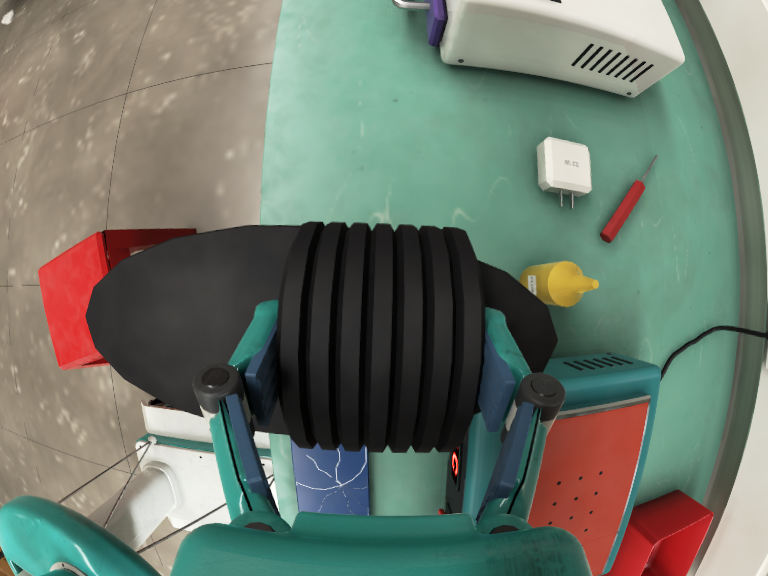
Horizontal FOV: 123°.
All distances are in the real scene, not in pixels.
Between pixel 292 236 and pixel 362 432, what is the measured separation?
88 millimetres

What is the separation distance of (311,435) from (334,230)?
8.0cm

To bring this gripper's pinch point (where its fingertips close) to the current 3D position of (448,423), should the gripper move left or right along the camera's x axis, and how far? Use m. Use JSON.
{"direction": "right", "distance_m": 0.025}

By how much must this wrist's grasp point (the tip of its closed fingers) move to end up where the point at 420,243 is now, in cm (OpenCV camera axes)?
(1.5, -3.8, -0.2)

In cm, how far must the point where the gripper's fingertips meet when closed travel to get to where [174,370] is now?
10.6

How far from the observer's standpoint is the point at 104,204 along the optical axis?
1076mm

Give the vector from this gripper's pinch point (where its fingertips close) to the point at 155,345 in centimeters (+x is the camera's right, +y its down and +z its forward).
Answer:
(-11.4, 0.8, 1.8)

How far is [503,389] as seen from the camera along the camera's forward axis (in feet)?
0.331

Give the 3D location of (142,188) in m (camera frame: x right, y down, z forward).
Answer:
(-0.898, -0.370, 1.080)

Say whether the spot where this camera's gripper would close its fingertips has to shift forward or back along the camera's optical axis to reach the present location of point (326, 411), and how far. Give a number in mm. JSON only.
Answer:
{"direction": "back", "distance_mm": 19}

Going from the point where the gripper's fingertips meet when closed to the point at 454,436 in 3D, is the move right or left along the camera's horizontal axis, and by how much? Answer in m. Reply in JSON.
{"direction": "right", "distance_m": 0.028}

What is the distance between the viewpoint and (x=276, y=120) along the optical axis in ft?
1.002

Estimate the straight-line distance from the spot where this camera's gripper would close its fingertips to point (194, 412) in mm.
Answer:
104

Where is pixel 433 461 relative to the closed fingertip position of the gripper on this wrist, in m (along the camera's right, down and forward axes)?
(0.049, 0.146, 0.180)

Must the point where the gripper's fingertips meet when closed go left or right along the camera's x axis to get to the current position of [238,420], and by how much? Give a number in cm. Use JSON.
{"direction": "left", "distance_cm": 3.6}

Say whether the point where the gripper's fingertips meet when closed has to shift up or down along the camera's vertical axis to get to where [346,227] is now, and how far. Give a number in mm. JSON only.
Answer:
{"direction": "up", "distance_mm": 47}

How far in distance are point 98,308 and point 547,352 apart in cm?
23.6

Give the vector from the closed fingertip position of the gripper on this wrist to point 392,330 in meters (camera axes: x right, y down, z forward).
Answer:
(0.004, -0.007, -0.020)

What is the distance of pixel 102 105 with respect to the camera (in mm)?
1065

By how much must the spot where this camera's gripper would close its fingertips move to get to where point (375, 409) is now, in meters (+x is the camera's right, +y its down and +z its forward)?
(-0.001, 0.020, -0.019)
